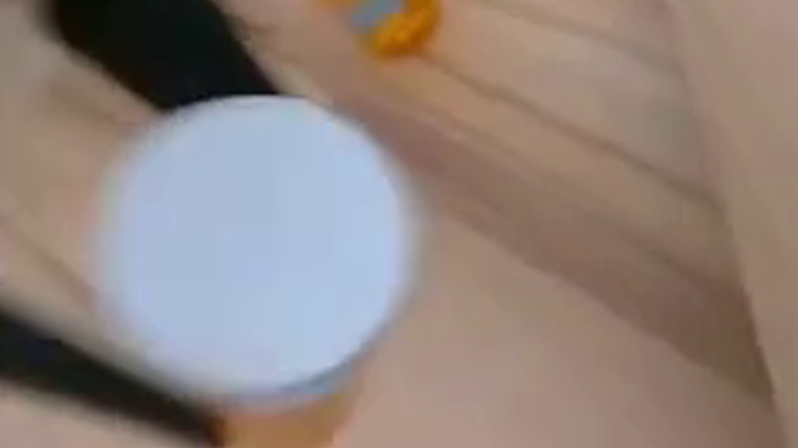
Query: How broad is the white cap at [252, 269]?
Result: 4.9 cm
